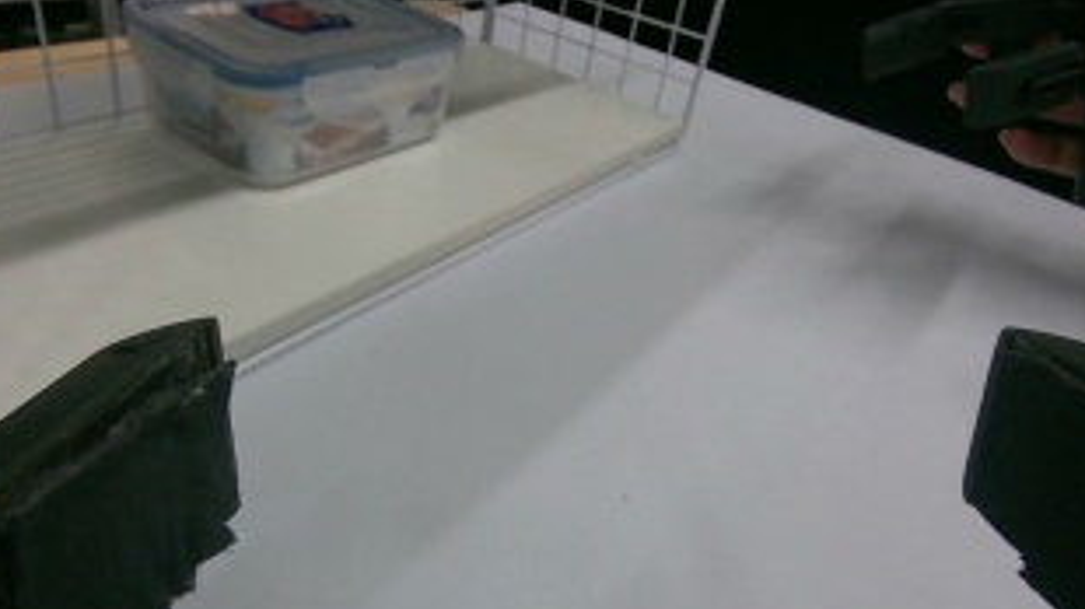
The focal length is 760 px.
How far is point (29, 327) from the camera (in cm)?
21.7
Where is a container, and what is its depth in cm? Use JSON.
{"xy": [295, 75], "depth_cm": 27.5}
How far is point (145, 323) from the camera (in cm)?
22.7
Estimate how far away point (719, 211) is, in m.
0.395
